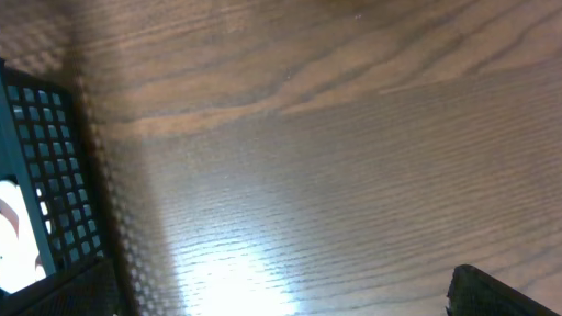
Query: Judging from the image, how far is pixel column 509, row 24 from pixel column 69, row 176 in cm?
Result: 33.4 cm
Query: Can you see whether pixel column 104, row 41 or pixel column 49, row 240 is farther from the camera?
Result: pixel column 104, row 41
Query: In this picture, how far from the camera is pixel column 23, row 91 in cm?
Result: 21.8 cm
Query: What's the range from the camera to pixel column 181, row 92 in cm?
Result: 27.8 cm
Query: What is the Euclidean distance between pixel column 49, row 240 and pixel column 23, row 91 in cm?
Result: 9.4 cm
